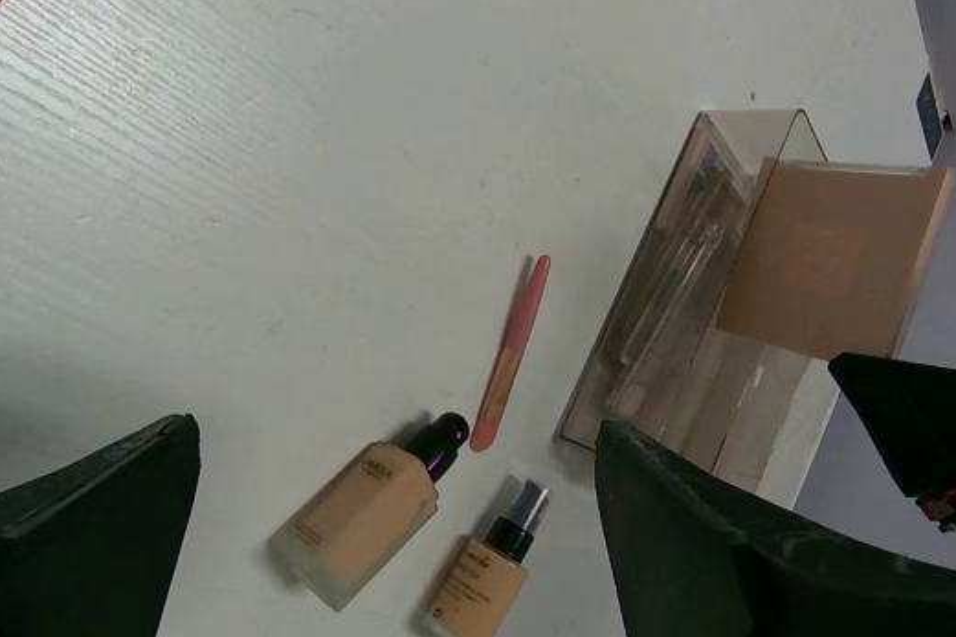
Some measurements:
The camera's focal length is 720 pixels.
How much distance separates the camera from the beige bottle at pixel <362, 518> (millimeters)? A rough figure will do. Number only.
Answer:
303
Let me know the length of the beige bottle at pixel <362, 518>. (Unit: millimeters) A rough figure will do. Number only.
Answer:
102
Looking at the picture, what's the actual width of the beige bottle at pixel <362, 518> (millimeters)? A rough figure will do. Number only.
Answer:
41
